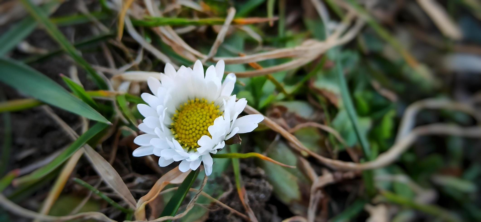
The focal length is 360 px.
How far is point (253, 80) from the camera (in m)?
0.072
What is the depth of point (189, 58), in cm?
7.2
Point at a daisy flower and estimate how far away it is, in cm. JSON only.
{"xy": [191, 116], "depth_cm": 6.0}
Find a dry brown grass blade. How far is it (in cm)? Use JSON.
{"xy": [98, 164], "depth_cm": 6.4}
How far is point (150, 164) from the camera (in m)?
0.066
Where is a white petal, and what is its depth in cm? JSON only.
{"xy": [248, 123], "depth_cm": 5.7}
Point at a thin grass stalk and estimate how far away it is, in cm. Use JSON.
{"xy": [103, 196], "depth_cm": 6.1}
